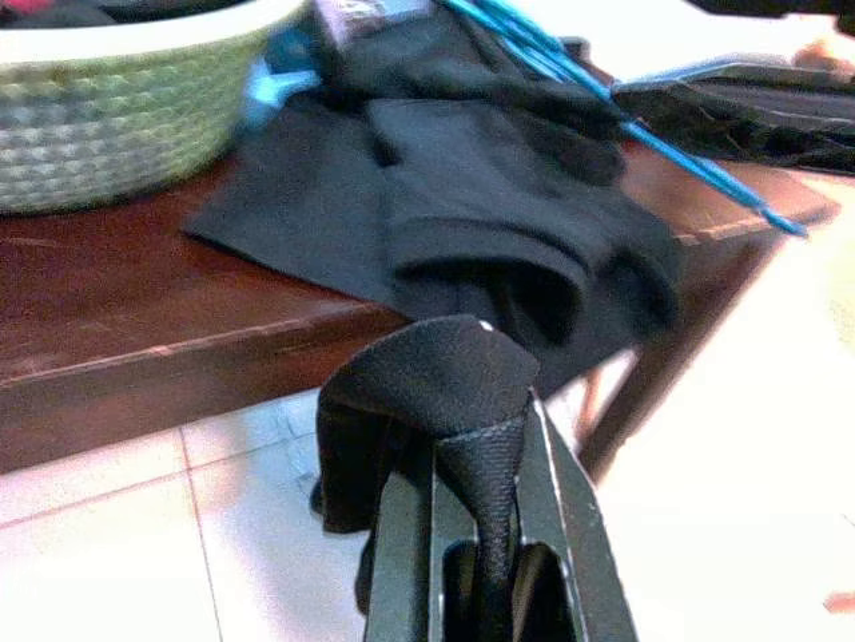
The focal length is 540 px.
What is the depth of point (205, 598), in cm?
76.0
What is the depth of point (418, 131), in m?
0.303
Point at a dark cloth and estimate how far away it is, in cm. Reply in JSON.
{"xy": [429, 186], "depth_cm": 26.3}
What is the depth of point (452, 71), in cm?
33.6
